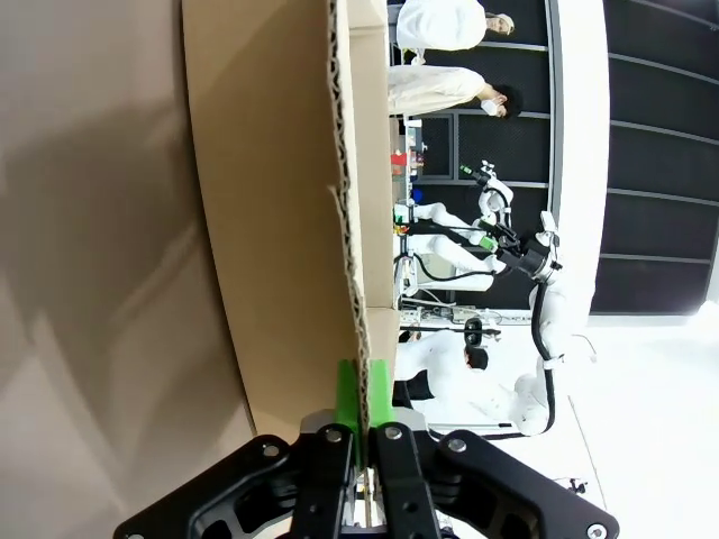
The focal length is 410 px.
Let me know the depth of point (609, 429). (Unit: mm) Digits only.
3334
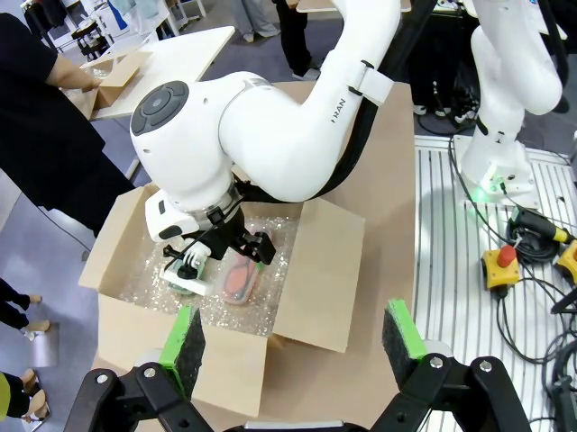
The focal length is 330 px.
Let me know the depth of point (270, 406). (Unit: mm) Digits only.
476
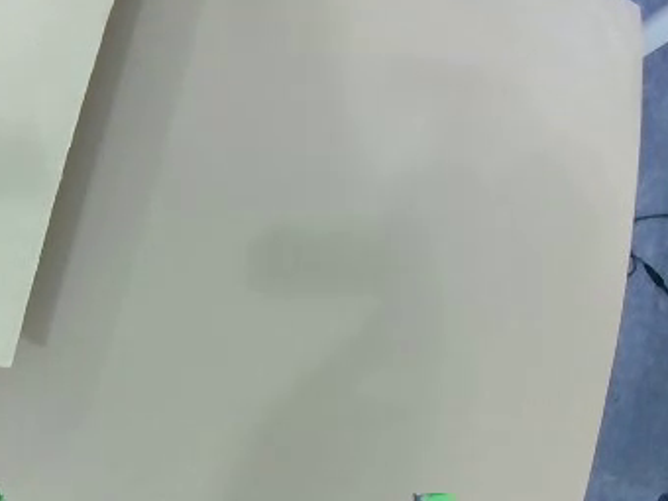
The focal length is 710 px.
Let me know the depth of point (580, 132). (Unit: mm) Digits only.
485
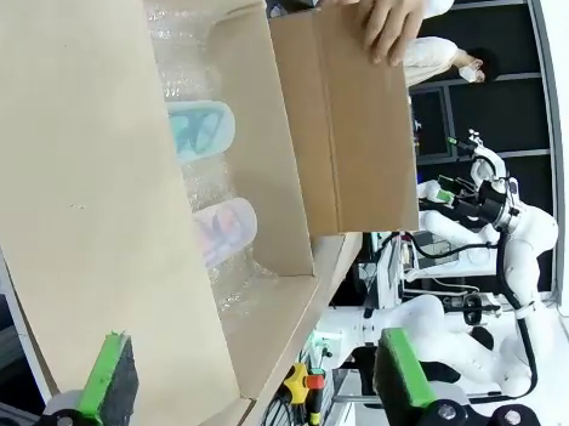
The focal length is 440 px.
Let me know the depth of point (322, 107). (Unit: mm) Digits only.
587
